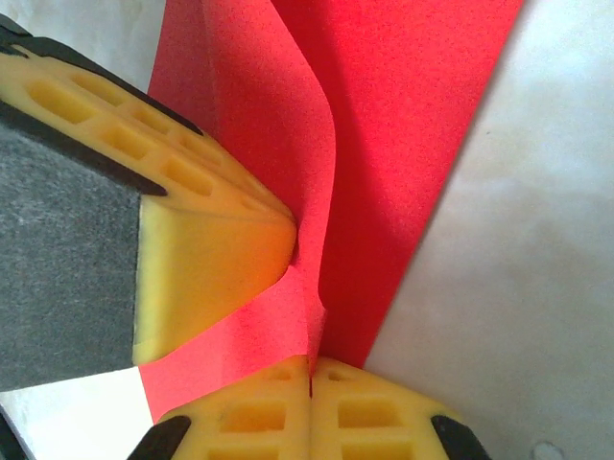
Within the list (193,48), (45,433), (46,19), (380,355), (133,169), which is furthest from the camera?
(45,433)

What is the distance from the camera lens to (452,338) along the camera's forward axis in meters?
0.073

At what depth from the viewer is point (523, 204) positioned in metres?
0.063

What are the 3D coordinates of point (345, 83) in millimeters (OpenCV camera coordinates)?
(8, -31, 77)

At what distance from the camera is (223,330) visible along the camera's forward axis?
0.111 meters

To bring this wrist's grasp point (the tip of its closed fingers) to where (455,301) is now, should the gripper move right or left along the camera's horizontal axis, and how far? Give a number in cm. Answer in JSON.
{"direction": "right", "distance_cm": 2.8}

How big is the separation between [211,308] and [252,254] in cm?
1.3

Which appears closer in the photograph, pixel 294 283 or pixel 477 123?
pixel 477 123

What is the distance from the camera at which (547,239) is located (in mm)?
62

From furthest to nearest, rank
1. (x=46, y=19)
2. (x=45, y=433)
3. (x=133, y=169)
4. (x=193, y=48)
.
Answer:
(x=45, y=433), (x=46, y=19), (x=193, y=48), (x=133, y=169)

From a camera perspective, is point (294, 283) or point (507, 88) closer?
point (507, 88)

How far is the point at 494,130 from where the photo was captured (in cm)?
6.4

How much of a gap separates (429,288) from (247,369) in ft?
0.190

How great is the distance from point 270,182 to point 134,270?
4.2 centimetres

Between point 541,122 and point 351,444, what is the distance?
0.059 m

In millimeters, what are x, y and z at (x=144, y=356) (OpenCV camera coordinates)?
(-30, 23, 70)

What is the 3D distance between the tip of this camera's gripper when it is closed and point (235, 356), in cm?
2.6

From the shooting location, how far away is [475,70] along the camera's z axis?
64 millimetres

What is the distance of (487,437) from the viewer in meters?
0.072

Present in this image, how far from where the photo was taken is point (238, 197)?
0.078 m

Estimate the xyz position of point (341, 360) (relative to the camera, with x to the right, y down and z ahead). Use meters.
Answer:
(0.008, 0.029, 0.087)

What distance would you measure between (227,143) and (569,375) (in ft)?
0.291

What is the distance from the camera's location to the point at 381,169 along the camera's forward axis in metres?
0.075

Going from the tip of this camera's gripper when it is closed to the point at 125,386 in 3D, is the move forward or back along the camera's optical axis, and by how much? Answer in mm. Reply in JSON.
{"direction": "forward", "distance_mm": 63}

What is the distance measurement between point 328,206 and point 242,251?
22 millimetres

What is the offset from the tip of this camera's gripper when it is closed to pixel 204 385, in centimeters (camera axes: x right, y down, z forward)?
(-3.3, 1.3, 2.7)

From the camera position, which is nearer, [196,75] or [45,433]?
[196,75]
